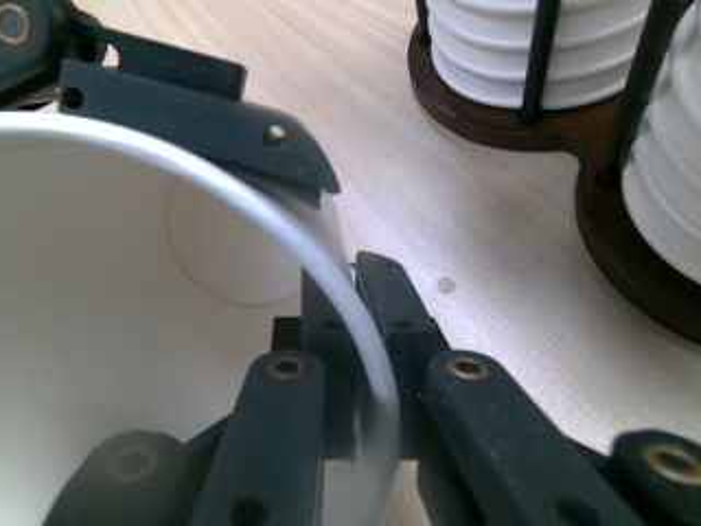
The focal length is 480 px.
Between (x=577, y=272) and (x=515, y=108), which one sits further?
(x=515, y=108)

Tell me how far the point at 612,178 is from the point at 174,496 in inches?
6.29

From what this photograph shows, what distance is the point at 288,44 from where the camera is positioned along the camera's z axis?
255 millimetres

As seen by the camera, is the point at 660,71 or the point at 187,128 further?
the point at 660,71

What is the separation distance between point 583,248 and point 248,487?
15.3 cm

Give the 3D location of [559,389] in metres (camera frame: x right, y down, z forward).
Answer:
(0.063, 0.038, 0.151)

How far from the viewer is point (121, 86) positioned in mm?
67

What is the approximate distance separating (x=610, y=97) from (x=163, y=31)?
0.834 feet

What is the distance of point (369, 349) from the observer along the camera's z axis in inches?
2.89

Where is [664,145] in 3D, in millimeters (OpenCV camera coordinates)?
(80, -30, 129)

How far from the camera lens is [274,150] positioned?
0.071m

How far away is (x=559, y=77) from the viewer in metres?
0.169

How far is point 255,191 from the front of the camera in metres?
0.066

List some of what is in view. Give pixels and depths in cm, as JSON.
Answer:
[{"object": "paper cup", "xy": [62, 327], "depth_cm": 10.5}]

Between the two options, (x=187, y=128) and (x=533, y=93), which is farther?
(x=533, y=93)

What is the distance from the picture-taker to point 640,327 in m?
0.155

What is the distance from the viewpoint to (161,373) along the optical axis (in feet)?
0.413

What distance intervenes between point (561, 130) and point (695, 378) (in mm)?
91
